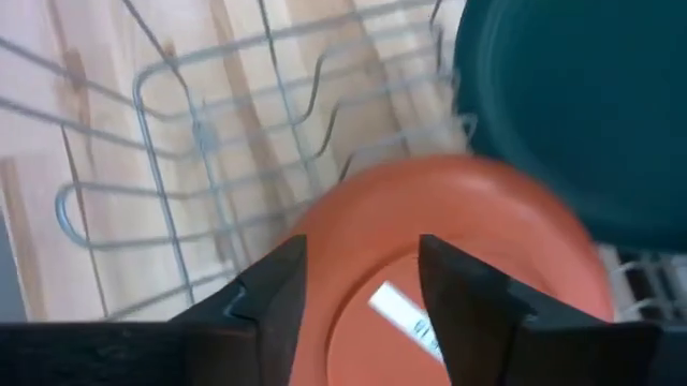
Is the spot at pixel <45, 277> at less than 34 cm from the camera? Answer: Yes.
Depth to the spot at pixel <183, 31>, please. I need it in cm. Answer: 25.9 cm.
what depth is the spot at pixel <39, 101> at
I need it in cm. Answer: 24.3 cm.
